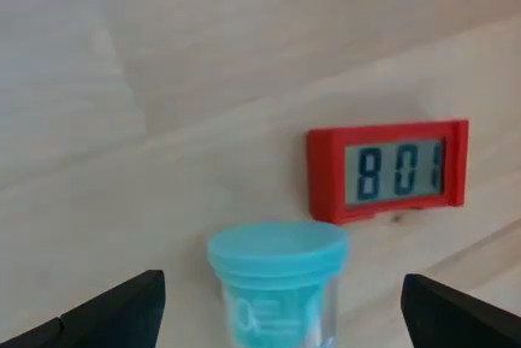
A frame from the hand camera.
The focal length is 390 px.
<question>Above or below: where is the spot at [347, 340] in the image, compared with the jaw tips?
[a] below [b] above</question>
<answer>a</answer>
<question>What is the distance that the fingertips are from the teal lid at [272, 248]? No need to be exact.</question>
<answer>16 mm.</answer>
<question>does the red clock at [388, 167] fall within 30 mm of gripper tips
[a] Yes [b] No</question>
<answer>b</answer>
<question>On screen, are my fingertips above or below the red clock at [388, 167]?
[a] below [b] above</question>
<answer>a</answer>
